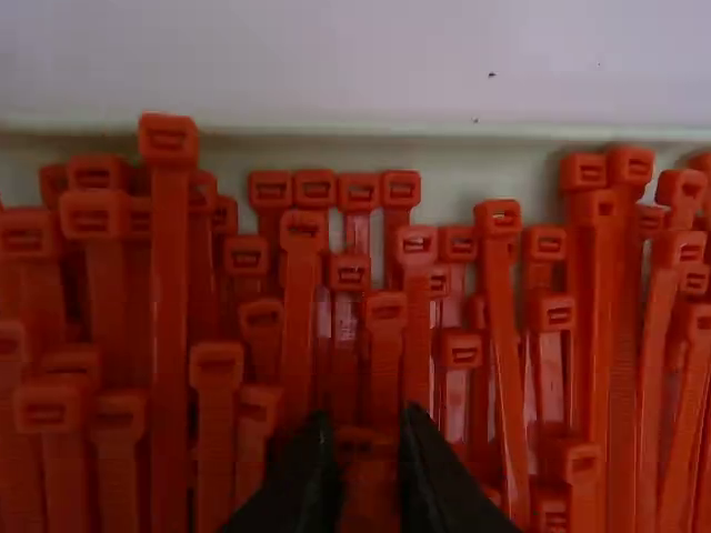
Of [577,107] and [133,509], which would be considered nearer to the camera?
[133,509]

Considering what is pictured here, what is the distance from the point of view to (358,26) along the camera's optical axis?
0.10m

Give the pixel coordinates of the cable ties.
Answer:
(168, 332)

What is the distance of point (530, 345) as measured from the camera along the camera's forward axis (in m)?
0.10

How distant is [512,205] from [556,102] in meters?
0.04

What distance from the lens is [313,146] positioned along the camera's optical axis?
0.10 meters

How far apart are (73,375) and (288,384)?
0.04m

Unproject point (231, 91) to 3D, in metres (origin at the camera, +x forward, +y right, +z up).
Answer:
(0.097, -0.030, 0.040)

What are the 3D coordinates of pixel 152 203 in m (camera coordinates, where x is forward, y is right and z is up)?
(0.077, -0.038, 0.012)

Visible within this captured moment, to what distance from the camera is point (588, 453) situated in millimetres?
95

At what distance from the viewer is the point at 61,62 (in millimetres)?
90

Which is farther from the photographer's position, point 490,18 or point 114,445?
point 490,18

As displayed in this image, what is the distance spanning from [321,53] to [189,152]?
44 millimetres

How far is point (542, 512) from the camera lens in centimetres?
9.5

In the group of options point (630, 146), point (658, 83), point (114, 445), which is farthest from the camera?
point (658, 83)

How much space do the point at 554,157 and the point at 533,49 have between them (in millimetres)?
30

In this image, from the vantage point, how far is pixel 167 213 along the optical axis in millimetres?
77

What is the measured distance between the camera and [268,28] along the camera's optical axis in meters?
0.10
